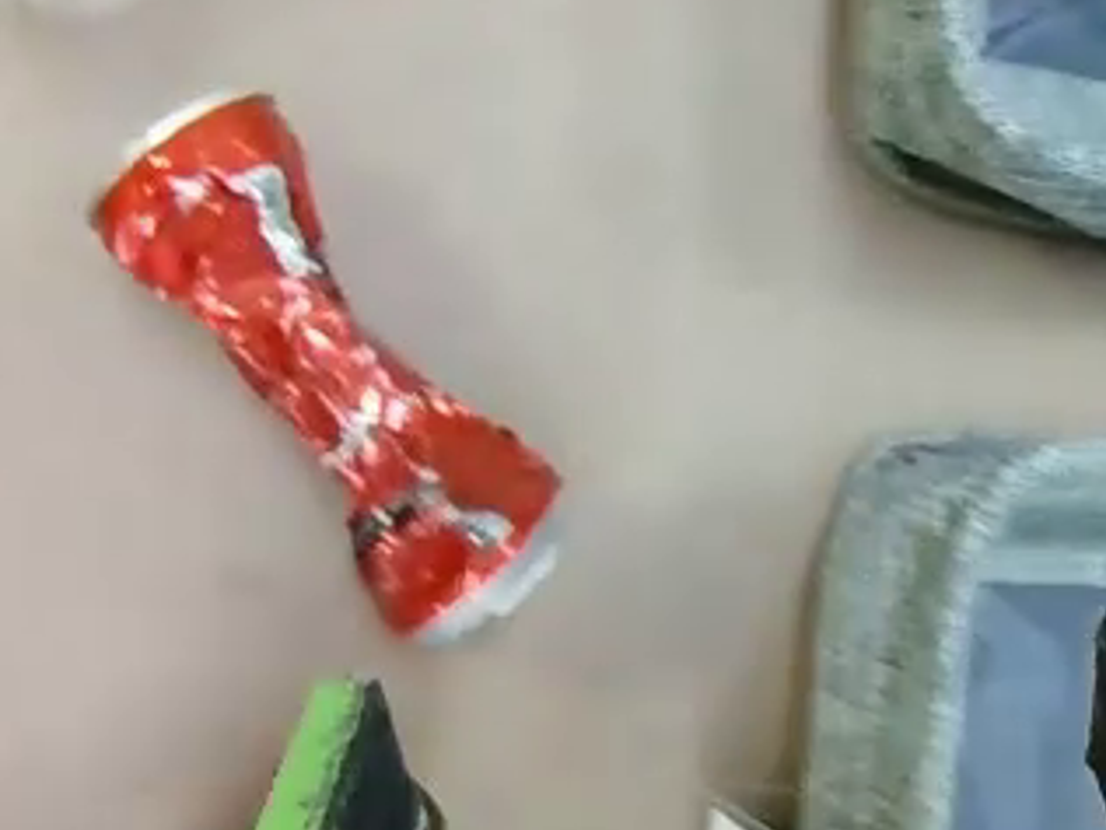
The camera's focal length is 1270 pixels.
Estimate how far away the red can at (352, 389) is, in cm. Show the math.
Actual size ≈ 12.8 cm
Endpoints: (158, 127), (513, 605)
Size in pixels = √((513 - 158)² + (605 - 127)²) = 595 px
Distance = focal length × actual size / size in pixels = 1270 × 12.8 / 595 = 27.3 cm
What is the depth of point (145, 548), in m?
0.294
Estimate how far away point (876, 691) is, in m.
0.265
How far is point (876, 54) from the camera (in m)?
0.303
